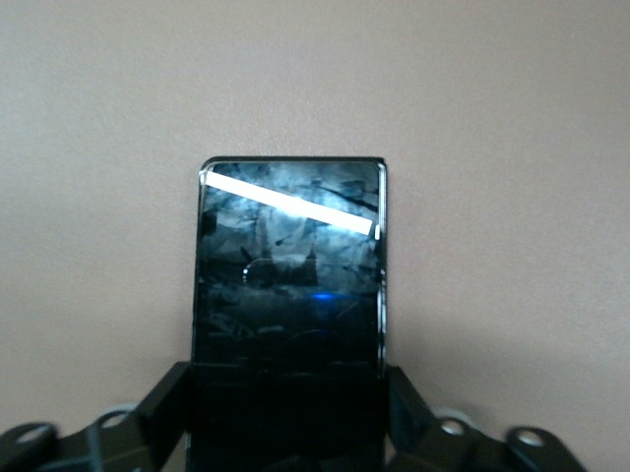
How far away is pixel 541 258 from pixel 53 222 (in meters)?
0.20

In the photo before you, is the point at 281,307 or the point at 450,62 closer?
the point at 281,307

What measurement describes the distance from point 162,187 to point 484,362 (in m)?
0.15

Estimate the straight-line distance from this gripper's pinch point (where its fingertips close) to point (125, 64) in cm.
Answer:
15.4

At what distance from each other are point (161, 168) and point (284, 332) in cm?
8.6

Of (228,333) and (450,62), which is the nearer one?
(228,333)

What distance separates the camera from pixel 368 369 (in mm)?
137

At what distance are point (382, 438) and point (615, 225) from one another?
125 millimetres

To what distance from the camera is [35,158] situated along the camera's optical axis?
0.16 metres

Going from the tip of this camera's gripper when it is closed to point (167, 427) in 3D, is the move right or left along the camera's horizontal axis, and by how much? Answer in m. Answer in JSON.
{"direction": "left", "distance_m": 0.039}

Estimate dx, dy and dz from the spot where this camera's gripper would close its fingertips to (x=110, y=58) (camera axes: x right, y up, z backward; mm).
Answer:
(-79, 138, -1)

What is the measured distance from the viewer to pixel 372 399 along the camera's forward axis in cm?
13.6

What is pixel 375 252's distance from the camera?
140mm

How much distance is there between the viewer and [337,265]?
140mm

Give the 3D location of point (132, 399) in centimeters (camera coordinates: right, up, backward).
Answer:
(-7.5, -6.6, -15.3)

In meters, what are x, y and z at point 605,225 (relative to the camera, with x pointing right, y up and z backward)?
(0.117, 0.005, -0.153)

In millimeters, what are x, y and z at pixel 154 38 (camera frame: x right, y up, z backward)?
(-71, 87, -165)

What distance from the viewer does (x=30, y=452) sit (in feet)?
0.31

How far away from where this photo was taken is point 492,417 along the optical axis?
0.486 ft

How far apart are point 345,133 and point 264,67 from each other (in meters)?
0.04

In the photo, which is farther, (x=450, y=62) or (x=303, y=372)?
(x=450, y=62)

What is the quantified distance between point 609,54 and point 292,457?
205 mm

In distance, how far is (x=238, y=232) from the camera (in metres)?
0.14

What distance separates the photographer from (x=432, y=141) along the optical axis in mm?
158
